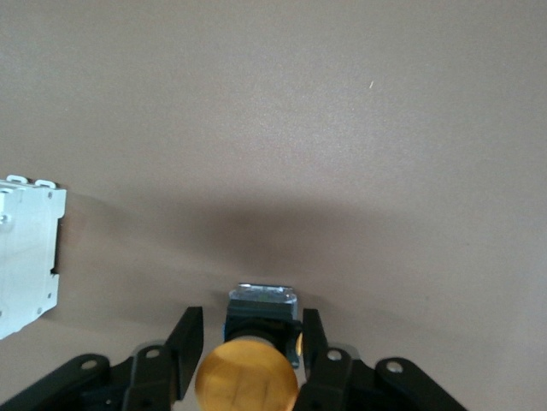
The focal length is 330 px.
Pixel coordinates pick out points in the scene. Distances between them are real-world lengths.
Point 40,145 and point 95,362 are 0.144 m apart.
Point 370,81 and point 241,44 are 0.074 m apart.
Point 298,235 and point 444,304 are 0.094 m apart.
